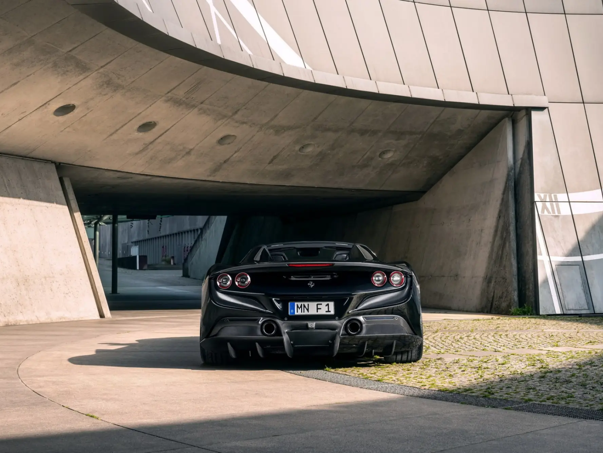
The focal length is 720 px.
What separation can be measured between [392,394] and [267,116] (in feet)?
39.1

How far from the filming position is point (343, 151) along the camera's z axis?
19.2m

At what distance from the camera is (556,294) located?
17473mm

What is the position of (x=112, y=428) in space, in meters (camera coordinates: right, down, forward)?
(-1.04, 1.11, 4.00)

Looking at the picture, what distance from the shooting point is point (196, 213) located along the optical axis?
3138 centimetres

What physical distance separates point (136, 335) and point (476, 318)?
312 inches

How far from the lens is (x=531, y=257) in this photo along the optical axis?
17902 mm

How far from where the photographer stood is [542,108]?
18.5 meters

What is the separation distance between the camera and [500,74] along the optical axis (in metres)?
18.3

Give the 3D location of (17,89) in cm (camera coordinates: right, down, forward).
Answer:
(-488, -234, 1250)

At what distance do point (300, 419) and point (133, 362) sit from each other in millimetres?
3494

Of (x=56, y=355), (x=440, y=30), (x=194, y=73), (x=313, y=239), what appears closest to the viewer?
(x=56, y=355)

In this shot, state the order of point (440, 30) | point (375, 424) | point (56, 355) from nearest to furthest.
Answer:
point (375, 424)
point (56, 355)
point (440, 30)

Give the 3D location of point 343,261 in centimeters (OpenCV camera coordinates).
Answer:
(38, 32, 662)

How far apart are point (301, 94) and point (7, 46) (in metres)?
6.60

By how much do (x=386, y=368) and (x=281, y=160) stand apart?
42.2 feet

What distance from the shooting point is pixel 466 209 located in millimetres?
20293

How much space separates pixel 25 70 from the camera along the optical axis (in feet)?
39.2

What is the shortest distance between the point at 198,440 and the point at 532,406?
227 centimetres

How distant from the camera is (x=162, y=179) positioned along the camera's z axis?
1917cm

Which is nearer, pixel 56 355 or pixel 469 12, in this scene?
pixel 56 355

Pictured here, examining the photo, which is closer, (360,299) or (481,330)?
(360,299)

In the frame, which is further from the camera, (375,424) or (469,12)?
(469,12)
